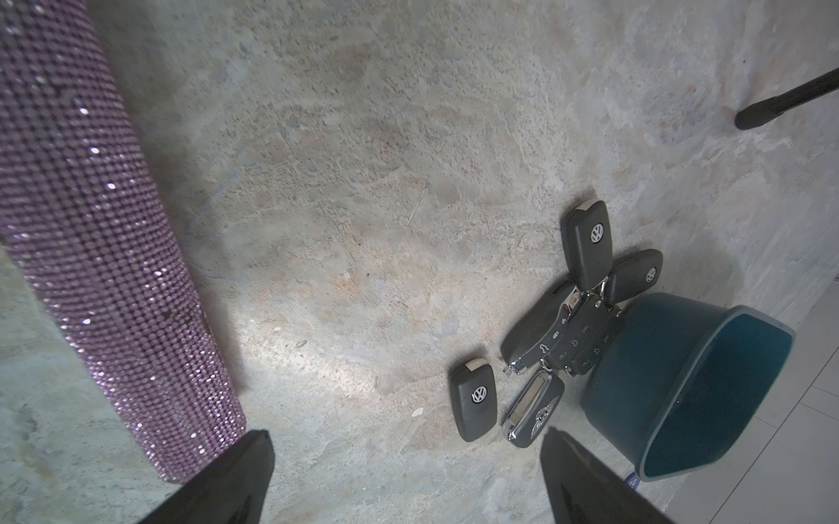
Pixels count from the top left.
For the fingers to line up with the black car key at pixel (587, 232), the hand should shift 123 millimetres to the right.
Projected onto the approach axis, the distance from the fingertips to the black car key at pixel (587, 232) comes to 129 millimetres.
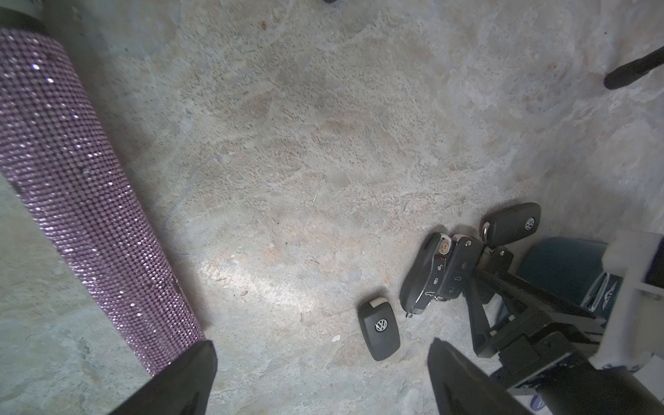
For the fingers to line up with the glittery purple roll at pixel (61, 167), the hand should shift 115 millimetres to the left.
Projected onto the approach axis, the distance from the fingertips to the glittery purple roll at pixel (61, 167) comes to 38 millimetres.
